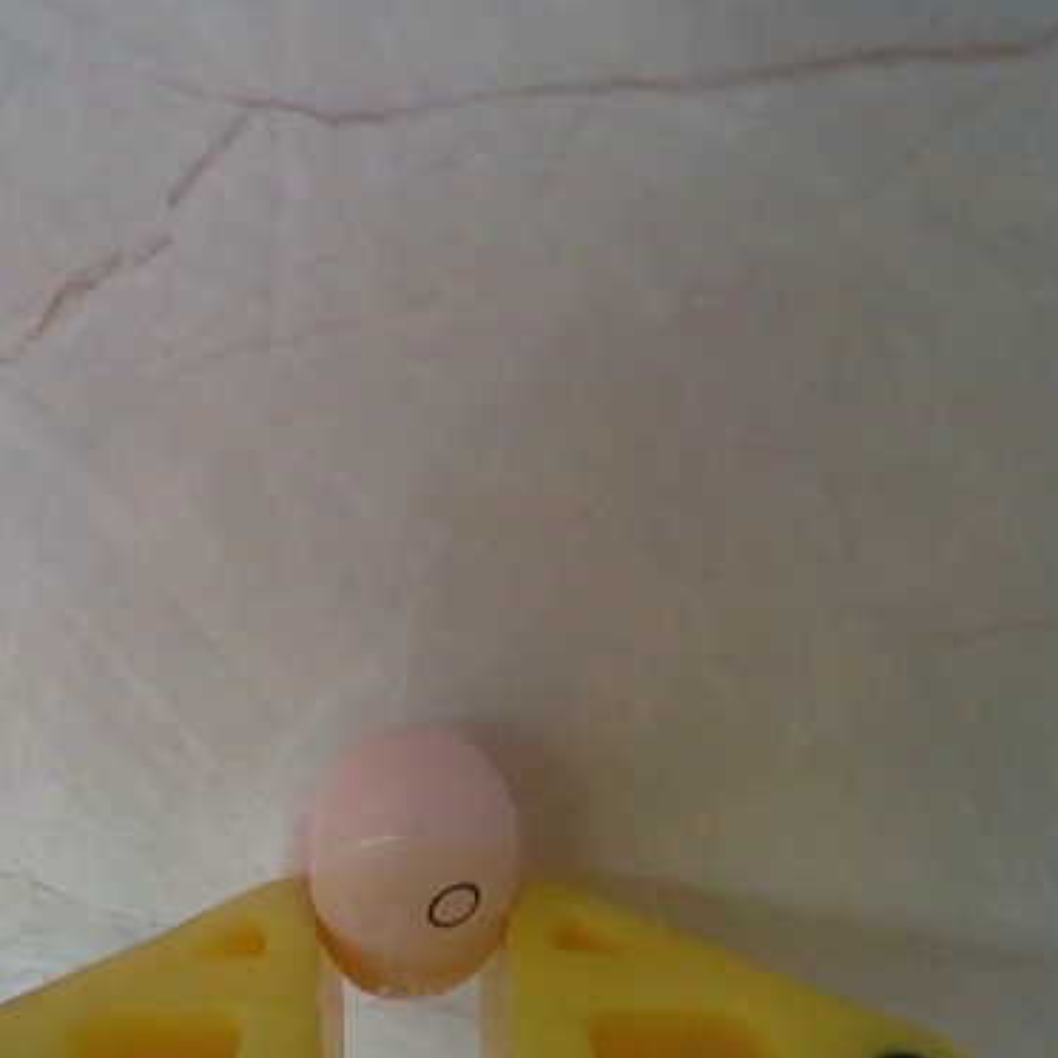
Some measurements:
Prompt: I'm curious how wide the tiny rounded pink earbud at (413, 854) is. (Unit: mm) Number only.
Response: 16

